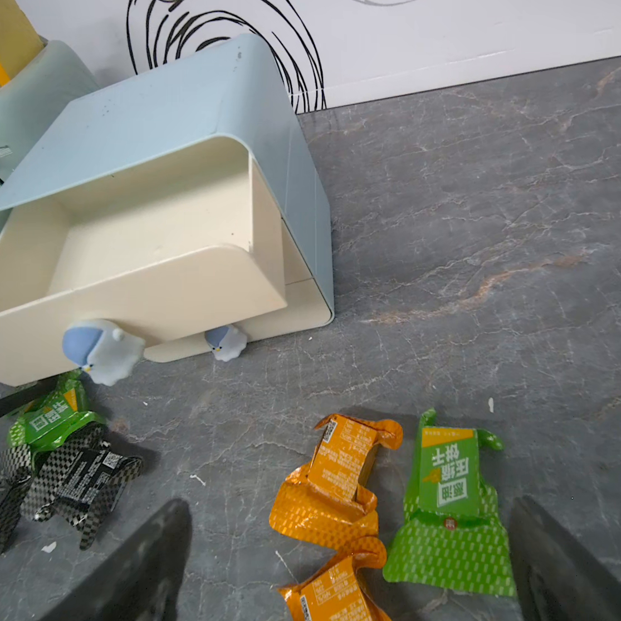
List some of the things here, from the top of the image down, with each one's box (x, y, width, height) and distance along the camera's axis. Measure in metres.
- green snack packet: [383, 409, 133, 187], 0.194 m
- orange snack packet: [270, 414, 133, 136], 0.217 m
- black checkered snack packet: [22, 423, 122, 127], 0.268 m

